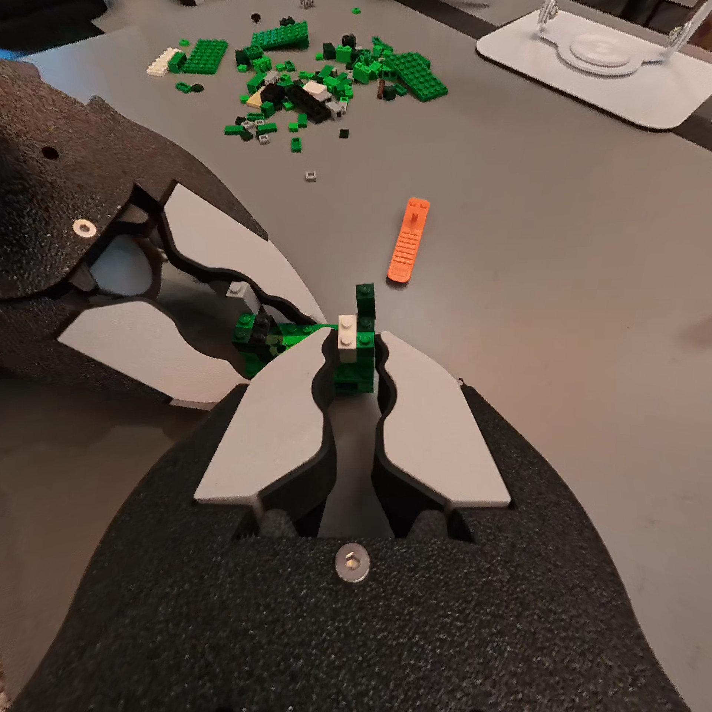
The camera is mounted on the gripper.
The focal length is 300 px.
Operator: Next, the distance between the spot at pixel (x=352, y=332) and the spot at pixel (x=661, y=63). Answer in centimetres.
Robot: roughly 49.0 centimetres
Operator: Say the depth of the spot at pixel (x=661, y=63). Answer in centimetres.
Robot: roughly 32.2 centimetres
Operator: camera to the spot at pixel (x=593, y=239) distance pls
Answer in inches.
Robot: roughly 8.6 inches
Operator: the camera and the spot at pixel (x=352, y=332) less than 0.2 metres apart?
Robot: yes
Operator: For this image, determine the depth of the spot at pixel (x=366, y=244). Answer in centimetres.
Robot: roughly 21.3 centimetres
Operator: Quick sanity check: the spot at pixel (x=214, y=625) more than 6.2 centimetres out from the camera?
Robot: no
